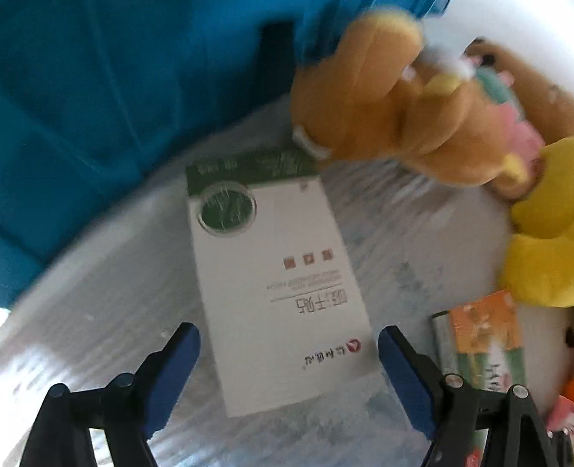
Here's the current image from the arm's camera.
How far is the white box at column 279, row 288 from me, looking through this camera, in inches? about 4.6 inches
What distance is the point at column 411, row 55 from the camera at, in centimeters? about 8.4 centimeters
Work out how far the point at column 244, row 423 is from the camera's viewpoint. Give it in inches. about 4.8 inches
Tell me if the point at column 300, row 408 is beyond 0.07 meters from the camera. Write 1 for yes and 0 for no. 1
